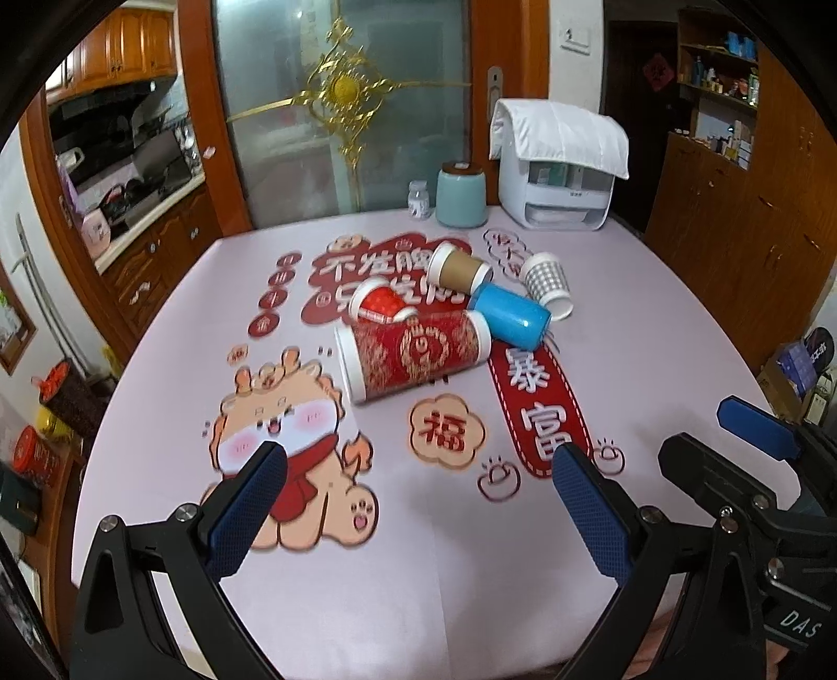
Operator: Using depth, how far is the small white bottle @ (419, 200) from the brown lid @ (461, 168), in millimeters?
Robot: I'd say 129 millimeters.
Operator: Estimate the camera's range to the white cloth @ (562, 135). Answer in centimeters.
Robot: The depth is 48.9 centimeters.
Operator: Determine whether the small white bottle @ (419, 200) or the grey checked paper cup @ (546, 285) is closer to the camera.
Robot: The grey checked paper cup is closer.
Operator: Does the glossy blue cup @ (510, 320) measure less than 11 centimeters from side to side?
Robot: Yes.
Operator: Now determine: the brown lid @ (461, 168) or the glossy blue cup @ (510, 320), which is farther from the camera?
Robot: It's the brown lid.
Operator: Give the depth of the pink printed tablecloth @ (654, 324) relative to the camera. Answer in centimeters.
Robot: 45.1 centimeters or so.
